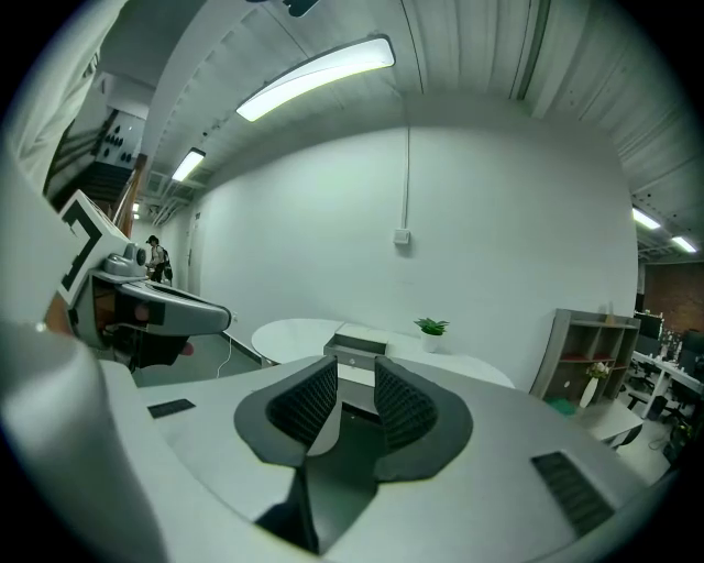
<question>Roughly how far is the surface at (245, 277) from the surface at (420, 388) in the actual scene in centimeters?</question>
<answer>191.7 centimetres</answer>
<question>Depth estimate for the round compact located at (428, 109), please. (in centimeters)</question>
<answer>No round compact visible</answer>
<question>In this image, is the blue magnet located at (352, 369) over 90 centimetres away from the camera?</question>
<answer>No blue magnet in view</answer>
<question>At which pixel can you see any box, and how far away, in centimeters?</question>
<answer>(359, 349), 73.0 centimetres</answer>
